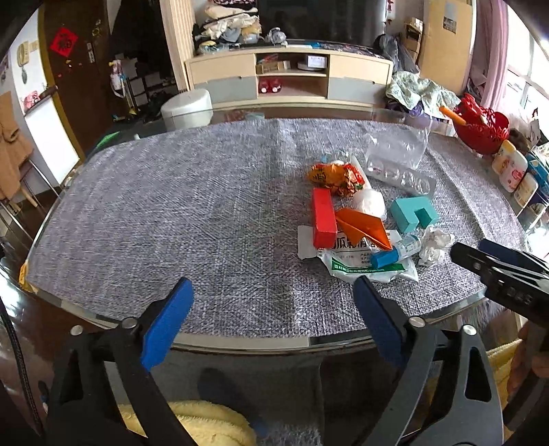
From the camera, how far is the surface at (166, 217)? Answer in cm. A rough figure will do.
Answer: 25 cm
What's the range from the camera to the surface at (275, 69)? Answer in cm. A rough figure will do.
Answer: 125 cm
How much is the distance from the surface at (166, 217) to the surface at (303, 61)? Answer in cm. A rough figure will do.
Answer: 154 cm
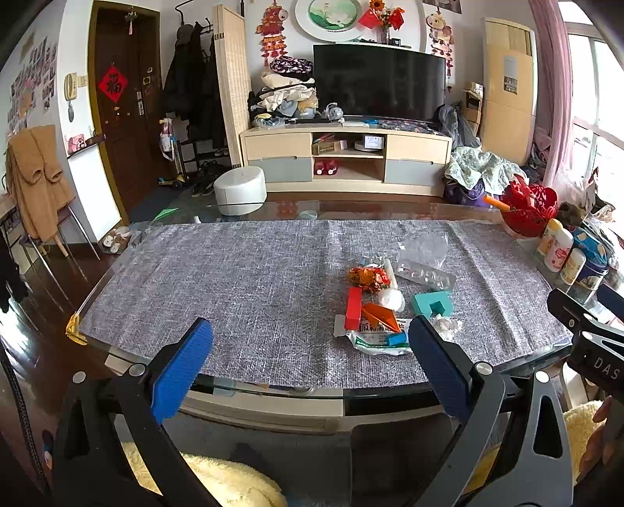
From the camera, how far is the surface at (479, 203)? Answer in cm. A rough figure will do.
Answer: 135 cm
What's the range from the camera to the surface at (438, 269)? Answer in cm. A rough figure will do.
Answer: 37 cm
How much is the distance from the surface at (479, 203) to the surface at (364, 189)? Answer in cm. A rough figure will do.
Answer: 85 cm
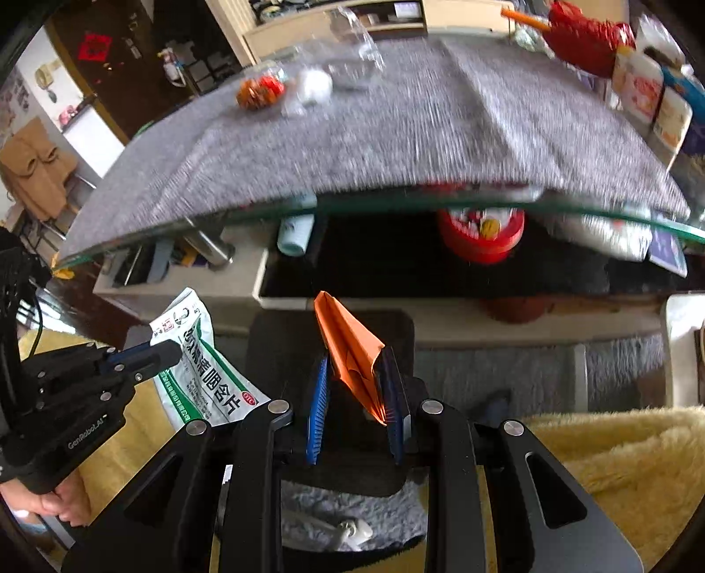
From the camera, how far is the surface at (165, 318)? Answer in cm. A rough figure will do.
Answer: 15 cm
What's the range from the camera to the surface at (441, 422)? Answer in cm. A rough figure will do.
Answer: 7 cm
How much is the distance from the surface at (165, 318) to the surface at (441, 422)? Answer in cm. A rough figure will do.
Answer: 17 cm
